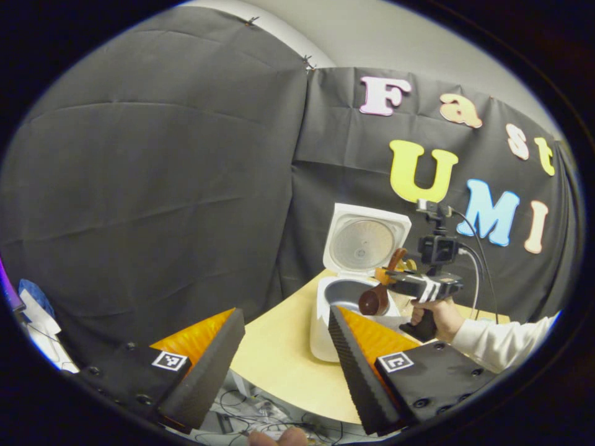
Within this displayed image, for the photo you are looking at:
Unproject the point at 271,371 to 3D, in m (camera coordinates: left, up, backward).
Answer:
(0.062, -0.452, -0.381)

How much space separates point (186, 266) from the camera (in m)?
0.696

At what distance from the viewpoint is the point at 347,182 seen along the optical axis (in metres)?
1.058

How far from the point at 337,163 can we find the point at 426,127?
598 mm

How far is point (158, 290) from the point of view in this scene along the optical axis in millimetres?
590

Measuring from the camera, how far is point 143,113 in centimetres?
39.7

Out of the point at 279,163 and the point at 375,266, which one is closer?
the point at 375,266

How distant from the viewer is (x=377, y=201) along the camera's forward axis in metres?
0.993

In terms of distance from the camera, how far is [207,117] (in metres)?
0.620

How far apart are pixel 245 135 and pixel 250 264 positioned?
0.750 meters

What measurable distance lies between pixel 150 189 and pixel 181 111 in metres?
0.340

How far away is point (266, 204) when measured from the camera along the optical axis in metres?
1.048

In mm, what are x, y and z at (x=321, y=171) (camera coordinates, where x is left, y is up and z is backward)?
(-146, 341, -1122)

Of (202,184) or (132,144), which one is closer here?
(132,144)

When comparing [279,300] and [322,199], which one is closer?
[322,199]

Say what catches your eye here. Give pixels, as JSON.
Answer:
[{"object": "white rice cooker", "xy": [324, 328]}, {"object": "brown wooden spoon", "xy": [377, 298]}]

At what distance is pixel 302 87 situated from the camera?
105.9cm

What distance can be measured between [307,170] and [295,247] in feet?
1.812
